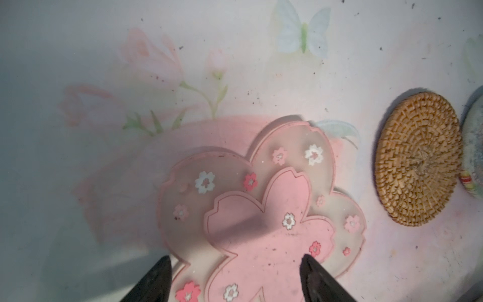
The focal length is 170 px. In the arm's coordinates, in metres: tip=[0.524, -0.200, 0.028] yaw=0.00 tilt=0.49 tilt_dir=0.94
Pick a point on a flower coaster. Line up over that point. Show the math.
Flower coaster: pixel (261, 209)
Going straight down, the gripper lands at: (231, 245)
Error right in the image ≈ 0.019 m
Error up in the image ≈ 0.019 m
Image right, in the arm's axes = (cos(yaw), sin(yaw)) = (cos(0.00), sin(0.00)) = (1.000, 0.000)
Image up, in the arm's axes = (-sin(yaw), cos(yaw)) = (0.000, 1.000)
Move = error right × image right + error up × image up = 0.019 × (1.000, 0.000) + 0.019 × (0.000, 1.000) = (0.019, 0.019) m
Target = tip + move = (0.524, -0.200) + (0.019, 0.019) = (0.543, -0.181) m
Distance to move = √(0.019² + 0.019²) = 0.027 m
Already lined up (within 0.02 m)? 0.027 ≥ 0.02, so no
